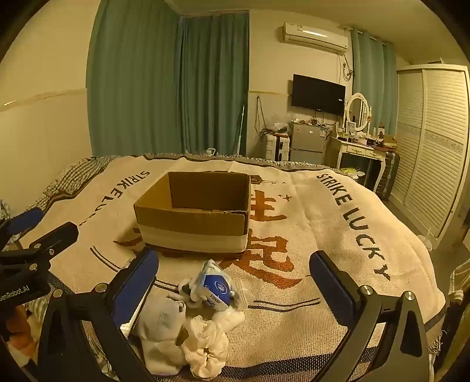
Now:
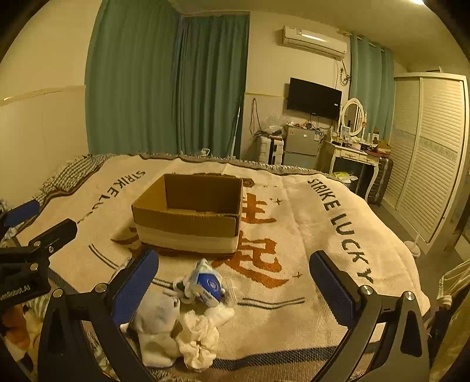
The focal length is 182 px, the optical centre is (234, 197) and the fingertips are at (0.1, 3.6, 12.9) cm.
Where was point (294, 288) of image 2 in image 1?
[308, 288]
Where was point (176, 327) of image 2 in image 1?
[181, 333]
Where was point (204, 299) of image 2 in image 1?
[211, 303]
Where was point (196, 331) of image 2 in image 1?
[204, 338]
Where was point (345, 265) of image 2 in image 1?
[361, 262]
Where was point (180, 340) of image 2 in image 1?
[186, 348]
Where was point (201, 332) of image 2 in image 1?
[209, 339]
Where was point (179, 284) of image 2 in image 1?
[184, 287]
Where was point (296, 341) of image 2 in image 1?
[312, 346]
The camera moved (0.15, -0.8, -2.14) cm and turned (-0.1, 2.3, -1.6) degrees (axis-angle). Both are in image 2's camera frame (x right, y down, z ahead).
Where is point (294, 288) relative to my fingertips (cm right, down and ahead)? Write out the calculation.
Same point in image 1: (308, 288)
Lens distortion: too large to triangulate
Estimated depth ≈ 29.3 cm
Right of the camera ≈ 11.2 cm
Down from the camera ≈ 16.9 cm
From the fingertips = (right, down, depth) − fingertips = (11.2, 16.9, 29.3) − (0.1, 3.6, 12.9) = (11.1, 13.3, 16.4) cm
Would the fingertips close on that exact spot? no
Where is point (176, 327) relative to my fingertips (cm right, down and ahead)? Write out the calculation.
Same point in image 1: (181, 333)
Lens distortion: too large to triangulate
Estimated depth ≈ 20.2 cm
Right of the camera ≈ -8.3 cm
Down from the camera ≈ 18.7 cm
From the fingertips = (right, down, depth) − fingertips = (-8.3, 18.7, 20.2) − (0.1, 3.6, 12.9) = (-8.4, 15.1, 7.3) cm
Would the fingertips close on that exact spot? no
